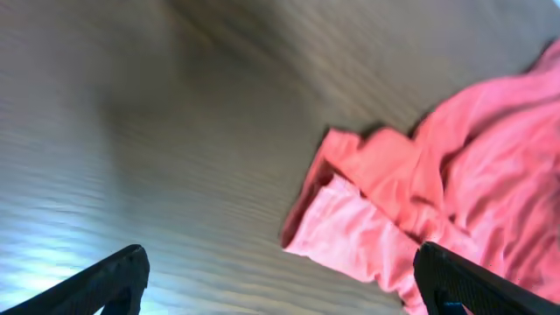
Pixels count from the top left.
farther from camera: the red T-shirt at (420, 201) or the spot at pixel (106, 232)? the red T-shirt at (420, 201)
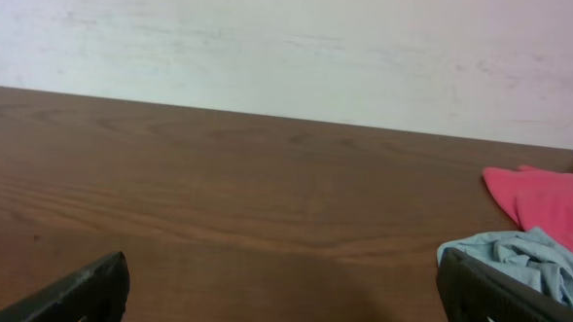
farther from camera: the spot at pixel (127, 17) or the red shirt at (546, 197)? the spot at pixel (127, 17)
